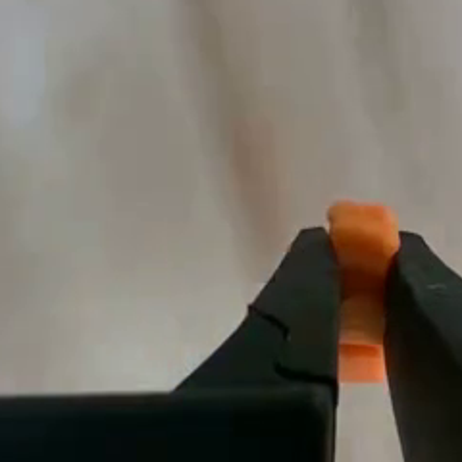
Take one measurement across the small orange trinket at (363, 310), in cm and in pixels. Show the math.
Real size ≈ 3.1 cm
Edge pixels: (363, 203), (363, 382)
Size in the image = 382 - 203 = 179 px
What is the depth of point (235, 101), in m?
0.16
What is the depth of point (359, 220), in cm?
10.1
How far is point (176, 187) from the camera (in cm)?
15.7
